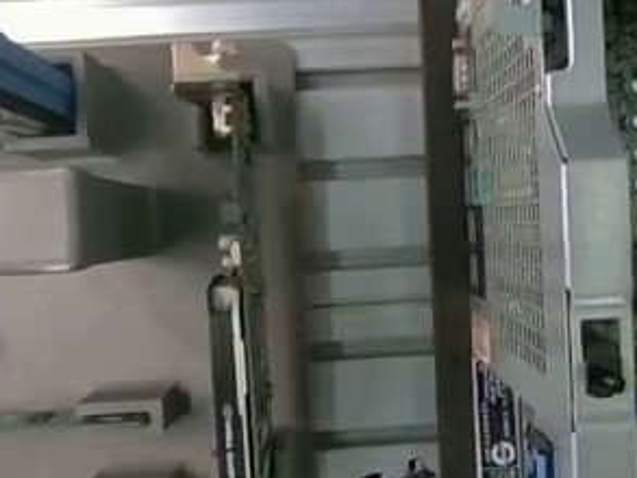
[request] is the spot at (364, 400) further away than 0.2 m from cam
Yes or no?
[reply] yes
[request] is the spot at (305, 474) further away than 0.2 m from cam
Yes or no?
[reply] yes
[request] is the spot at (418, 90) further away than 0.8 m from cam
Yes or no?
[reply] no
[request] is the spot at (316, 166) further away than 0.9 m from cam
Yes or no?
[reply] no
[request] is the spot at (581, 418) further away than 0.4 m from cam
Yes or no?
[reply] no
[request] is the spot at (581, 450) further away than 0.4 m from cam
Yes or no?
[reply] no
